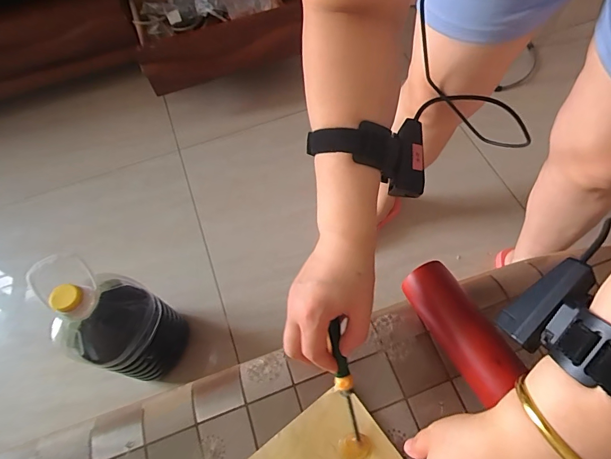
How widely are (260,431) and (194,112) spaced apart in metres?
0.97

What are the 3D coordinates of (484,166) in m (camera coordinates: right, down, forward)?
(0.481, -0.169, 1.011)

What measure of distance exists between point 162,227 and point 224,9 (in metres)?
0.63

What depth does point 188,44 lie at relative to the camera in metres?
1.06

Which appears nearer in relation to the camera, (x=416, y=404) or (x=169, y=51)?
(x=416, y=404)

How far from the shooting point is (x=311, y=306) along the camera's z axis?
31.4cm

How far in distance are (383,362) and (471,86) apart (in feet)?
1.31

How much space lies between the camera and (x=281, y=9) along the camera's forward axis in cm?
108.1

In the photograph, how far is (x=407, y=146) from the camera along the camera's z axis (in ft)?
1.15

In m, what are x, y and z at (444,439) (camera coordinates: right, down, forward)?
(0.098, 0.147, 0.267)

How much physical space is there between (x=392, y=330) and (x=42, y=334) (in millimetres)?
838

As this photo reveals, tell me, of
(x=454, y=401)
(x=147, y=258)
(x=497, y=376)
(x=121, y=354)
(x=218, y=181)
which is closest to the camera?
(x=497, y=376)

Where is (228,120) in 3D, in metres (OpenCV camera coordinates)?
(-0.230, -0.329, 1.172)

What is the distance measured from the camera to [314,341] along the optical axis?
31.7cm

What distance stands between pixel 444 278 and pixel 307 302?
0.511ft

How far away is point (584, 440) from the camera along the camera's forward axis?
203 millimetres

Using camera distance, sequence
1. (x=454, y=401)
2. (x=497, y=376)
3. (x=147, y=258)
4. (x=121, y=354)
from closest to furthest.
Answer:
1. (x=497, y=376)
2. (x=454, y=401)
3. (x=121, y=354)
4. (x=147, y=258)

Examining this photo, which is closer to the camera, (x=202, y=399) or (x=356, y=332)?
(x=356, y=332)

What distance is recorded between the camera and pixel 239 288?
3.034 feet

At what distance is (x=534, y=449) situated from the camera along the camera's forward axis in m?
0.22

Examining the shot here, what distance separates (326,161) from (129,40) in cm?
135.7

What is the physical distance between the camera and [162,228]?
1.07 meters
